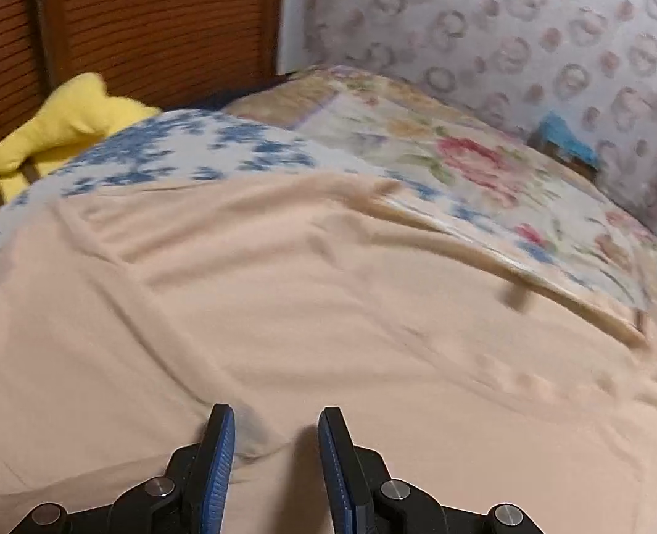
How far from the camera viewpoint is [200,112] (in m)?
0.289

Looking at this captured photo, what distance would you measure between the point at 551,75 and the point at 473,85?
413 millimetres

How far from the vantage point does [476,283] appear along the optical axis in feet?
0.629

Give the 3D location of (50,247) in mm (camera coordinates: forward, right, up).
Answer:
(149, -133, 14)

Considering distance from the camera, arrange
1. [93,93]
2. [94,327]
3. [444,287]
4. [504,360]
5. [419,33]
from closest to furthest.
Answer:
[94,327] < [504,360] < [444,287] < [93,93] < [419,33]

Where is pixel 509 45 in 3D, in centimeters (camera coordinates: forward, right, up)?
(142.5, 87.9, 105.6)

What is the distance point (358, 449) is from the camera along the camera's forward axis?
95 mm

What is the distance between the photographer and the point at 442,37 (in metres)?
1.551

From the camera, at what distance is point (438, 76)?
5.532 feet

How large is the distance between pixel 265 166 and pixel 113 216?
10.1cm

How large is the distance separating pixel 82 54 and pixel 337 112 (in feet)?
2.075

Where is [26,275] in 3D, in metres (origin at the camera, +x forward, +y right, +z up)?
(0.136, -0.138, 0.001)

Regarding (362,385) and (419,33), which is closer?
(362,385)

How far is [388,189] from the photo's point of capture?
0.227 metres

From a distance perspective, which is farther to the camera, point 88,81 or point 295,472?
point 88,81

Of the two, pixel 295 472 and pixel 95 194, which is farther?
pixel 95 194

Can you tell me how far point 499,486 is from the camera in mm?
118

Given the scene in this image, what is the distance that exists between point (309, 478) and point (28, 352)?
121mm

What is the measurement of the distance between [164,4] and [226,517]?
90.2 centimetres

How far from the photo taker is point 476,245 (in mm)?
210

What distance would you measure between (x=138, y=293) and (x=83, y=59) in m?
0.674

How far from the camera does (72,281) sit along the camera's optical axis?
13.9 centimetres

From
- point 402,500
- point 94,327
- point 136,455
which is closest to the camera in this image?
point 402,500
